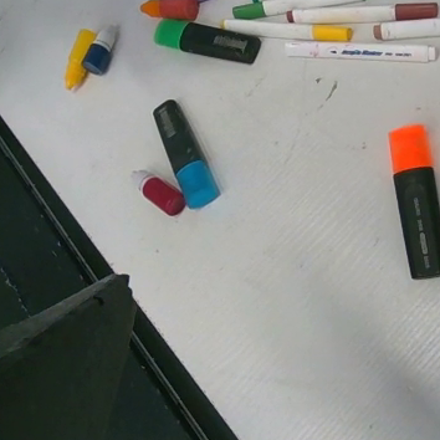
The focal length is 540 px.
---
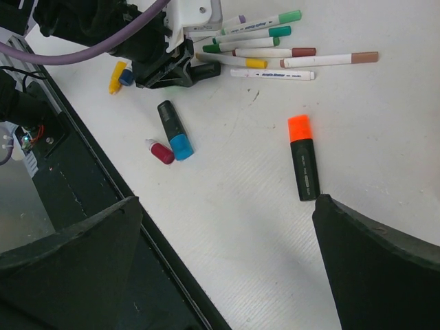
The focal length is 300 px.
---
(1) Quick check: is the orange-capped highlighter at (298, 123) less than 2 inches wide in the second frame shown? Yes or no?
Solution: Yes
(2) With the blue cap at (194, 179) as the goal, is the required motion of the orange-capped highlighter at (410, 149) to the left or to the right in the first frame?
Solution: Left
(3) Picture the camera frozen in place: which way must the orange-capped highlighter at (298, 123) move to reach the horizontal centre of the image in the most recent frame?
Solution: Left
